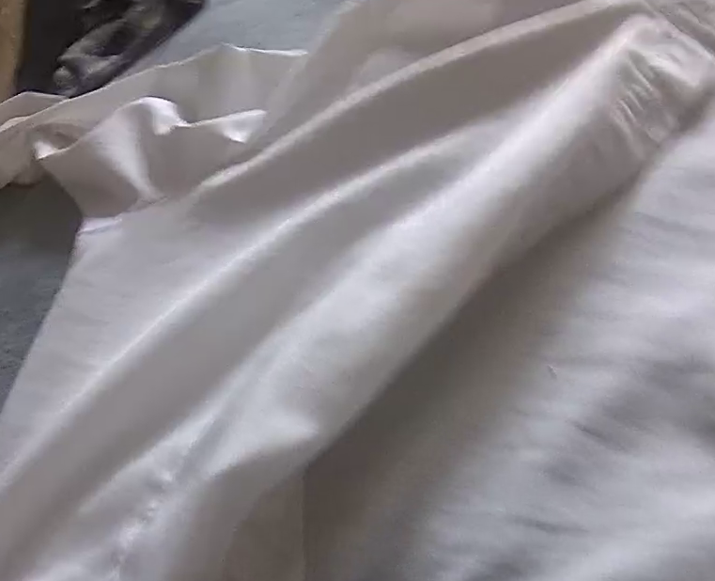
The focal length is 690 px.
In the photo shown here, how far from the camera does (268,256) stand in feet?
0.72

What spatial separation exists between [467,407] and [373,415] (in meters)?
0.03

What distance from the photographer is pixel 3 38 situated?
555 mm

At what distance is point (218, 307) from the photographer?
0.696 feet

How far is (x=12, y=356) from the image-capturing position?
27.7cm

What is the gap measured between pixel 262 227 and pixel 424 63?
9.5 centimetres

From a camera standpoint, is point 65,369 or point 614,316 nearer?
point 614,316

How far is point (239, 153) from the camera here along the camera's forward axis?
0.957 feet

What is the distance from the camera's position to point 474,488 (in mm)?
160

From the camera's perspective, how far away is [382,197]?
0.23 metres

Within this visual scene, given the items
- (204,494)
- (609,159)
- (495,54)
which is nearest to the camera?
(204,494)

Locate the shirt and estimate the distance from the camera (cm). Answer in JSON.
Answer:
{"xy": [535, 325], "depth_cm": 18.9}

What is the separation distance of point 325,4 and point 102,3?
0.27m

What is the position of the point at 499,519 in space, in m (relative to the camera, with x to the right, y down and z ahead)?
(0.033, 0.051, 0.152)

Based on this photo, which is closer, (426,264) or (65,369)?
(426,264)

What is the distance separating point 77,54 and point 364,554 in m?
0.52

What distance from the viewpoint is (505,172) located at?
0.682ft

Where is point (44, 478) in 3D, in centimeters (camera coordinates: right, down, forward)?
(-8.9, 5.1, 18.0)
